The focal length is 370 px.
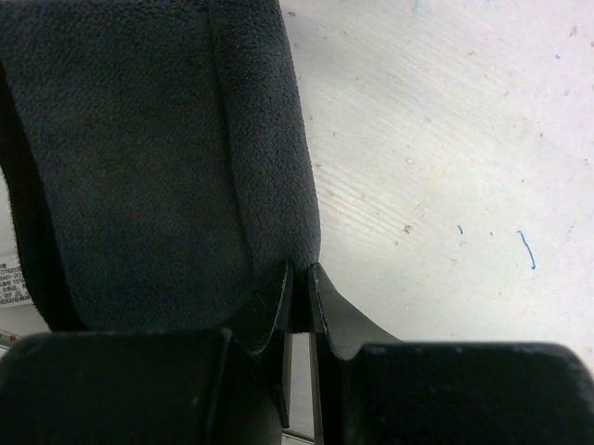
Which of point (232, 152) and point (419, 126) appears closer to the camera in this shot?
point (232, 152)

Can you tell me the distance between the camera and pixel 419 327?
0.191 metres

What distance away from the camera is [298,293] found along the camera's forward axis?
0.145 metres

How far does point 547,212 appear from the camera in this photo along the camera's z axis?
20.9 centimetres

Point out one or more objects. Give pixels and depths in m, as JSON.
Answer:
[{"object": "dark towel", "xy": [158, 167], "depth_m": 0.161}]

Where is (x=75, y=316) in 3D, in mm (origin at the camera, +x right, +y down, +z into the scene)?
(-99, 38, 155)

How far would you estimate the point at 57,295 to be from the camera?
0.506 ft

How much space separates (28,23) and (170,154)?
0.246ft

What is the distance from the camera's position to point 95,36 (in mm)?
154

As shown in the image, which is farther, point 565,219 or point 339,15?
point 565,219

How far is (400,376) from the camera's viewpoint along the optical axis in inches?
1.25

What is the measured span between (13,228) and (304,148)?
12.9cm

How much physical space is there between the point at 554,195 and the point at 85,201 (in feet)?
0.806

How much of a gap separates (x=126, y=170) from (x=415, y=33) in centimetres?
16.2

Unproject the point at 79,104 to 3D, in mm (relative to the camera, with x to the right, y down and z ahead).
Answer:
(-96, -53, 154)

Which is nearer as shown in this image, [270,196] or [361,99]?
[270,196]

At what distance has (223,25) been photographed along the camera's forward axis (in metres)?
0.156

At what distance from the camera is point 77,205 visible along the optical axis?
15.5 centimetres
